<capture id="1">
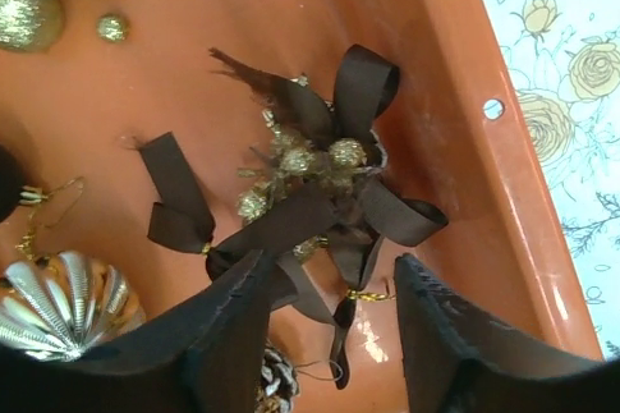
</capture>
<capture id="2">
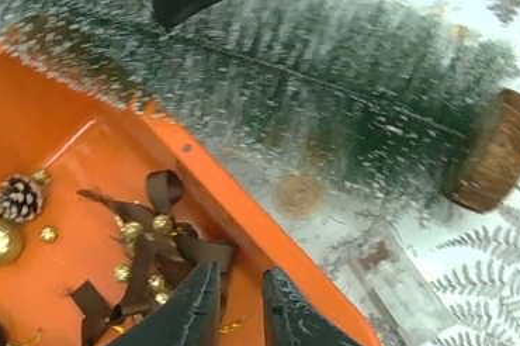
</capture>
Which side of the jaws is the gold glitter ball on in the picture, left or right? Left.
